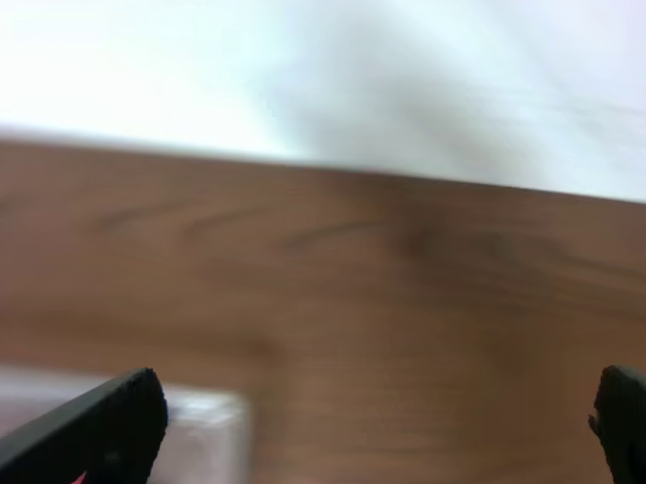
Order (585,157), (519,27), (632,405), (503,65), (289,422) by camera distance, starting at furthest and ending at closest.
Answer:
(585,157), (289,422), (503,65), (519,27), (632,405)

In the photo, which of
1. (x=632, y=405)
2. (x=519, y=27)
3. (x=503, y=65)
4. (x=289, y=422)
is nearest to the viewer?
(x=632, y=405)

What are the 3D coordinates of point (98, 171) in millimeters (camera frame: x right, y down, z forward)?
(-250, -79, 541)

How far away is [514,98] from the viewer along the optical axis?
0.41 metres

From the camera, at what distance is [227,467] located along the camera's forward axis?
16.50 inches

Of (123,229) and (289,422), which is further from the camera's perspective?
(123,229)

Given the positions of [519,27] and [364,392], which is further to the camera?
[364,392]

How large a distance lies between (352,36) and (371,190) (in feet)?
0.69

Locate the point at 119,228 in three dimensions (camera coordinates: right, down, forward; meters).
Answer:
(-0.215, -0.015, 0.514)

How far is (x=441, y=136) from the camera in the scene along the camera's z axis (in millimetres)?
470

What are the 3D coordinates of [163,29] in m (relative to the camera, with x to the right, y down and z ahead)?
(-0.125, -0.169, 0.375)

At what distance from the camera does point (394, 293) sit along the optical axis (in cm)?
49.1

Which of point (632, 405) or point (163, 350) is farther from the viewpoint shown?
point (163, 350)

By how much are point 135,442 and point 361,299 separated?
0.41 m

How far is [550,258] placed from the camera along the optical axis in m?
0.51

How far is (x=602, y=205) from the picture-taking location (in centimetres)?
54.7

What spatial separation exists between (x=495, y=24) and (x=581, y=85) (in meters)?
0.11

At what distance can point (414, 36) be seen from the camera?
1.173 ft

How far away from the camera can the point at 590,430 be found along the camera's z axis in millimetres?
435

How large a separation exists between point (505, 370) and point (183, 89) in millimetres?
419

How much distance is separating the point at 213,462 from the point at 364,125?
13.64 inches

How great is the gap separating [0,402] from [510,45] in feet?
1.76

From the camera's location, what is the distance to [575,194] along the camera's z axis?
1.809 ft
